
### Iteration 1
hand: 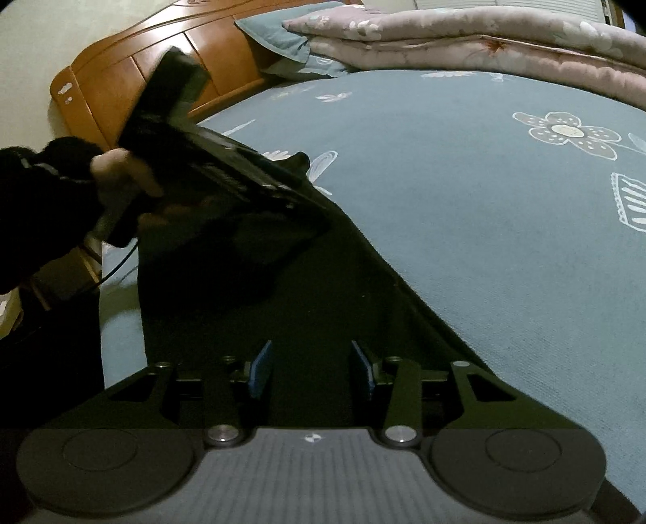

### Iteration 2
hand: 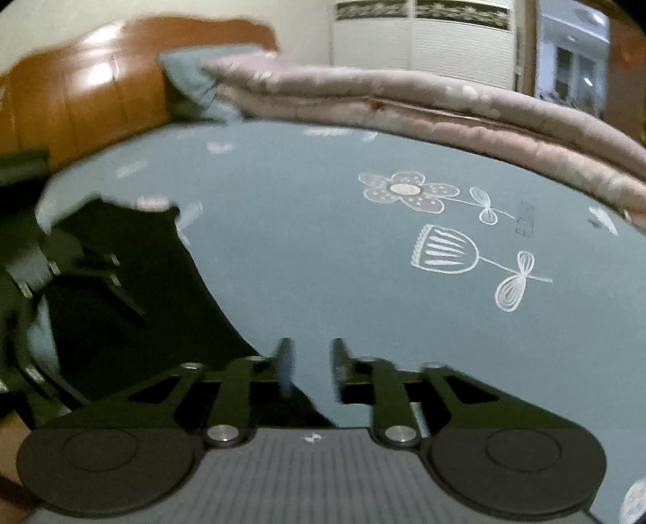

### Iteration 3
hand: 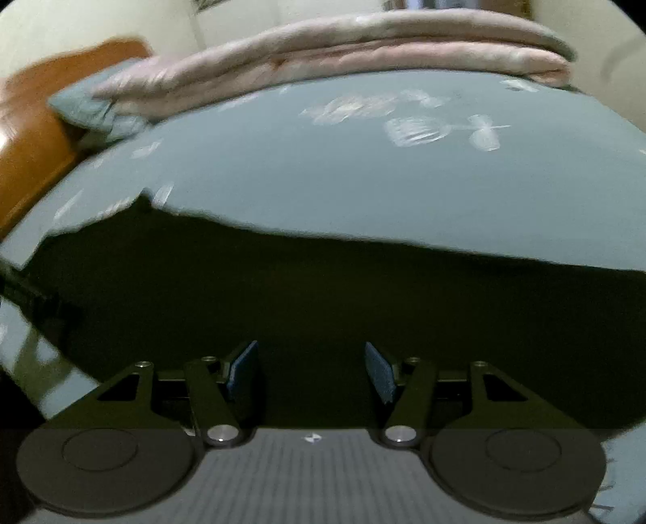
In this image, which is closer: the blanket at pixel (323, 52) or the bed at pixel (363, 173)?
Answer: bed
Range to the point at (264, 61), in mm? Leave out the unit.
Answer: 772
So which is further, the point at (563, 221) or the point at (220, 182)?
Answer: point at (220, 182)
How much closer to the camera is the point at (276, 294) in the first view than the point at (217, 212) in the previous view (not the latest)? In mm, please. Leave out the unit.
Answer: 242
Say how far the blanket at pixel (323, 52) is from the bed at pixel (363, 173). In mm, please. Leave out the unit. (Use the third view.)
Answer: 678
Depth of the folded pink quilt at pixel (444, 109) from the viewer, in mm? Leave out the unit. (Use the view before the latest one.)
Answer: 680
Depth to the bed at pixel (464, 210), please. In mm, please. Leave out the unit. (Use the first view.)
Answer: 215
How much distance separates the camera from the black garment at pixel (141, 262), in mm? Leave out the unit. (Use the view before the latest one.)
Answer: 332
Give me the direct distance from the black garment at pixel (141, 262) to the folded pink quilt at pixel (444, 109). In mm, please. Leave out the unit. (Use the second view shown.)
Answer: 807
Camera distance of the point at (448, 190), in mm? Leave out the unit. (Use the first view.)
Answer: 239
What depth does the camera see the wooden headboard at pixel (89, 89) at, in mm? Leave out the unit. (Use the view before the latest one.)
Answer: 829
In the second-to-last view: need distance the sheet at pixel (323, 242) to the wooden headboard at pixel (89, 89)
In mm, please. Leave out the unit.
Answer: 1350
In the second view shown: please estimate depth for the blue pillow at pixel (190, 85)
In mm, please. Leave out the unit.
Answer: 1061
